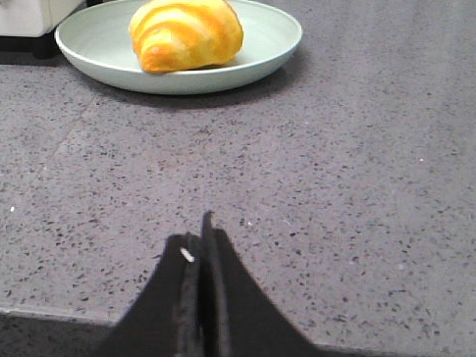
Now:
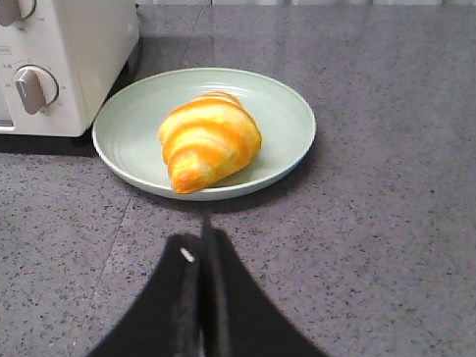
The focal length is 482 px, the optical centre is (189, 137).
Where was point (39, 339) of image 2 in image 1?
out of view
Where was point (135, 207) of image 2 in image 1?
[100, 103]
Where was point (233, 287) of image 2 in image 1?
on the gripper
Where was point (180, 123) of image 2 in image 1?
[152, 9]
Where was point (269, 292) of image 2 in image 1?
[248, 168]
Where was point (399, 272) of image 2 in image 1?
[398, 152]
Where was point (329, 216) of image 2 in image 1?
[316, 111]
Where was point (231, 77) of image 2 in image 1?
hidden
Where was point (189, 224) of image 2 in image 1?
[160, 116]
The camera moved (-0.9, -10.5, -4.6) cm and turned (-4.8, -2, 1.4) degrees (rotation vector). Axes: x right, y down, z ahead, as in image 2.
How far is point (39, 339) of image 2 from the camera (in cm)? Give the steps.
Same point in image 1: out of view, so can't triangulate
Depth ≈ 29.1 cm
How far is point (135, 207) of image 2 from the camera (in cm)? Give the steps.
Same point in image 1: (100, 103)
Lens distortion: small
Without the rotation = (100, 103) rotated by (4.8, 2, -1.4) degrees = (115, 64)
Parallax in y = 64 - 207 = -143 px
Pixels from centre = 64 - 137 = -73 px
Depth = (focal length × move down - pixels from centre × move ahead) / parallax = (482 × (-10.5) - (-73) × (-4.6)) / (-143) = (-5061 - 335.8) / (-143) = -5396.8 / (-143) = 37.7 cm
